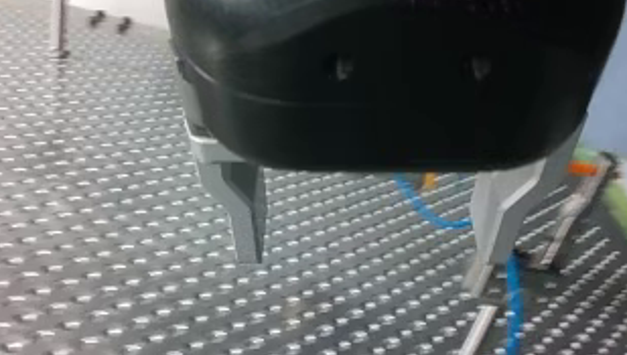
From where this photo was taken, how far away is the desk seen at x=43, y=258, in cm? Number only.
33.8

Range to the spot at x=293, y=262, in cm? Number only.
39.8

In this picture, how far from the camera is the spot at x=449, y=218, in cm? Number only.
50.7

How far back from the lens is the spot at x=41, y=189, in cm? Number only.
39.4

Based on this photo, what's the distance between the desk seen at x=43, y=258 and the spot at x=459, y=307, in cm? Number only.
25.3

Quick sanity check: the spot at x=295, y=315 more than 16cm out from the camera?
yep

